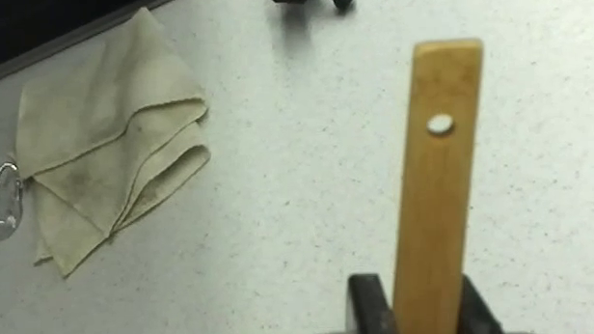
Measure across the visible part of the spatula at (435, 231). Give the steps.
Actual span: about 1.3 cm
Edges: (398, 228), (465, 234)
Apparent span = sqrt((465 - 398)^2 + (234 - 228)^2) = 67 px
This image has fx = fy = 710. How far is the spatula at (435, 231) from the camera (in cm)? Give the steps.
Distance = focal length * actual span / apparent span = 710 * 1.3 / 67 = 13.8 cm
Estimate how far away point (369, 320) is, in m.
0.143
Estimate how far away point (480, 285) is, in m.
0.344
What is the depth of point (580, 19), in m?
0.396
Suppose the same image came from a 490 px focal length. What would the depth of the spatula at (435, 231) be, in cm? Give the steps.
Distance = focal length * actual span / apparent span = 490 * 1.3 / 67 = 9.5 cm
